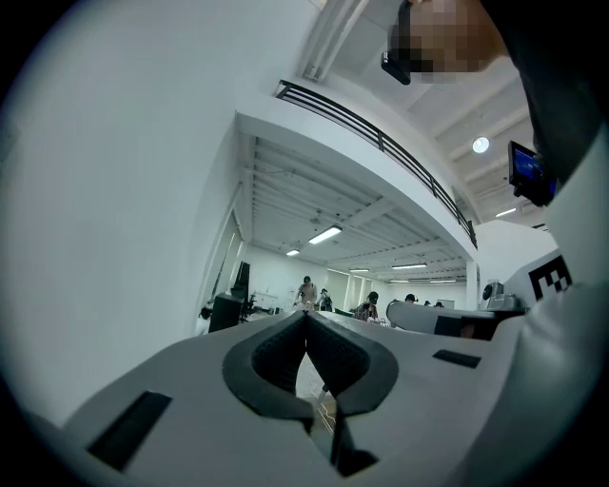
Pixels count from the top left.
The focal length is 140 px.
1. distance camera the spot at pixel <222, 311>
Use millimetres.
1793mm.
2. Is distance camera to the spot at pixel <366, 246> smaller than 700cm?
Yes.
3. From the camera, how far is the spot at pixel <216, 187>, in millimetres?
1217mm.
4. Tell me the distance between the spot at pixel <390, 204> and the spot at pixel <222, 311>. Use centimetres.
279.2cm.
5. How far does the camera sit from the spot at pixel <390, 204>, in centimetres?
174.3cm.
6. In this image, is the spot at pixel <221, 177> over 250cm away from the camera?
No.
